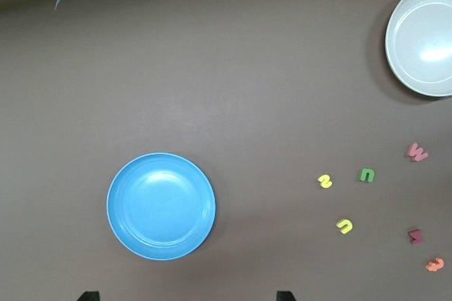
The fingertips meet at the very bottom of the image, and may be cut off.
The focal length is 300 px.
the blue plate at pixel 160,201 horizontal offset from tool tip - 79 millimeters to the left.
